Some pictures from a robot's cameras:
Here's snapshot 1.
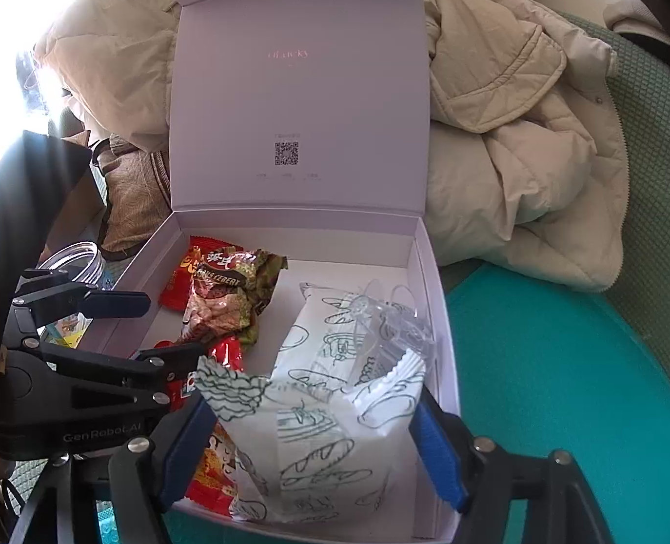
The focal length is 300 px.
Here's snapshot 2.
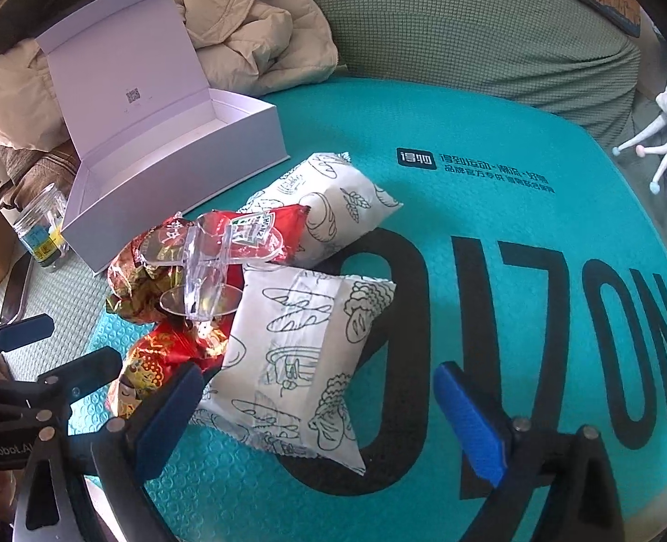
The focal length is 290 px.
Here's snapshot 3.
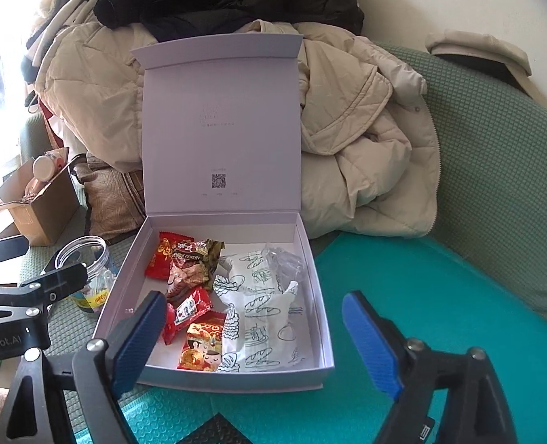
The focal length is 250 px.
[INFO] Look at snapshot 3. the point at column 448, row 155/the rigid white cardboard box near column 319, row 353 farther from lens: The point at column 448, row 155.
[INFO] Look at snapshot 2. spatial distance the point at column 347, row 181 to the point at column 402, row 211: 73 millimeters.
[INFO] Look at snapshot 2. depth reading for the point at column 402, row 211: 217 millimeters.
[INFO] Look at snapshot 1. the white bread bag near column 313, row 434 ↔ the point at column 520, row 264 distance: 267 millimeters.
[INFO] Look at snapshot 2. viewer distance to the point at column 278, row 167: 262 millimeters.
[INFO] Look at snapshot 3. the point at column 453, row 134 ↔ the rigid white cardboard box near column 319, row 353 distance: 407 millimeters.
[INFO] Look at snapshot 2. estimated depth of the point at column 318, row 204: 159 millimeters.
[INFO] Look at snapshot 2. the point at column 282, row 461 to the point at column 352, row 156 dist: 264 millimeters.
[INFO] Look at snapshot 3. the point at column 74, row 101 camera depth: 240 millimeters.
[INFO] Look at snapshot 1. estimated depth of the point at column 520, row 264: 256 millimeters.
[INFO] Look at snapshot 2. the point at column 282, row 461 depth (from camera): 115 millimeters.
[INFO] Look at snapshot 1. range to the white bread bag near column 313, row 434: 76 millimeters.
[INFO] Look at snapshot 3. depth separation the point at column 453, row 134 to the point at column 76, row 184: 141 millimeters.
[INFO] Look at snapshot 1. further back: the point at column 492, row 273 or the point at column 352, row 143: The point at column 492, row 273.
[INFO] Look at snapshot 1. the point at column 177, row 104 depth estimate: 214 millimeters.
